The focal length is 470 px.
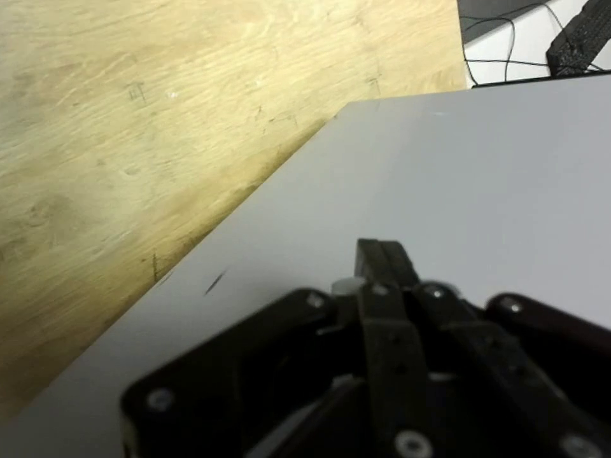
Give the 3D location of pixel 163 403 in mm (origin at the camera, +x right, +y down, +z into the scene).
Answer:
(-26, 32, 84)

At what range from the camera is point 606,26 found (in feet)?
4.316

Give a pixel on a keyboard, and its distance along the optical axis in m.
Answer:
(585,38), 1.250 m

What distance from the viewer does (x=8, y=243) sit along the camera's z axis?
11.55 inches

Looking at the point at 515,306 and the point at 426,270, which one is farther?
the point at 426,270

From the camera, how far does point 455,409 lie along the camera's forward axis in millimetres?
88

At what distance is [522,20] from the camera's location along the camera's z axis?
3.470 feet

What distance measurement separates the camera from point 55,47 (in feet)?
0.983

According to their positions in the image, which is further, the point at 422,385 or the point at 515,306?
the point at 515,306

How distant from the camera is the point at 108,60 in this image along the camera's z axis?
322 millimetres

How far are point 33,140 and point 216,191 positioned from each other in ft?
0.457

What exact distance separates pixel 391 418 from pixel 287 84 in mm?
387

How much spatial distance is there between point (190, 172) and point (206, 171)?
0.047 feet

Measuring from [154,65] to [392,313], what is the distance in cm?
29.9

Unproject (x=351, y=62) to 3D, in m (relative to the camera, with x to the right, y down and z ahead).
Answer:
(0.046, -0.168, 0.473)

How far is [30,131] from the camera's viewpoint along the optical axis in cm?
29.5

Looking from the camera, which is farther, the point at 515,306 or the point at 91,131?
the point at 91,131

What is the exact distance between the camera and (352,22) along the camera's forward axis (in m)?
0.469
